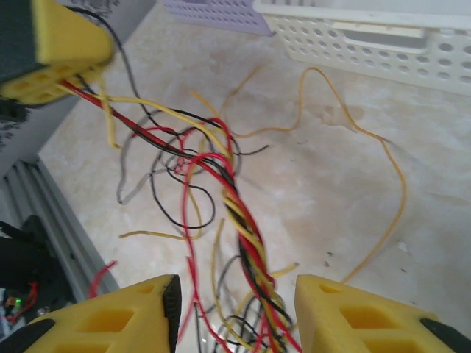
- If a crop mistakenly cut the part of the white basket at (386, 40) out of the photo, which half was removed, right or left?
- Right.
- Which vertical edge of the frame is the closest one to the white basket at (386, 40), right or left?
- Right.
